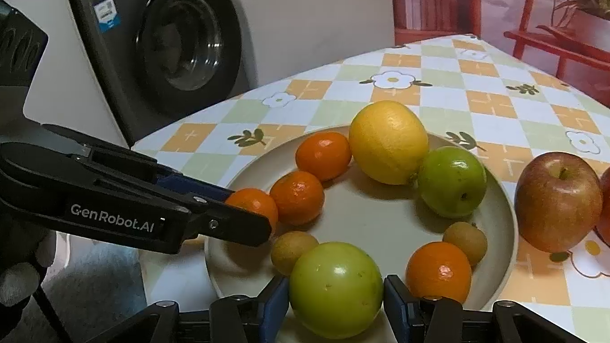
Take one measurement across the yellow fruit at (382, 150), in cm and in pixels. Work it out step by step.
True size ≈ 5.7 cm
Endpoints: (368, 176), (406, 107)
Apparent size = √((406 − 368)² + (176 − 107)²) = 79 px
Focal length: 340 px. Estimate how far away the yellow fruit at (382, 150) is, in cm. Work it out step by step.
Depth = focal length × true size ÷ apparent size = 340 × 5.7 ÷ 79 = 24.5 cm
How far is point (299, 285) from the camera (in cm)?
13.1
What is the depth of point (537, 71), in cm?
41.4
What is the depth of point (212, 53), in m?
1.036
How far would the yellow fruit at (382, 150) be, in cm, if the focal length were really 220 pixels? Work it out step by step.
Depth = focal length × true size ÷ apparent size = 220 × 5.7 ÷ 79 = 15.9 cm
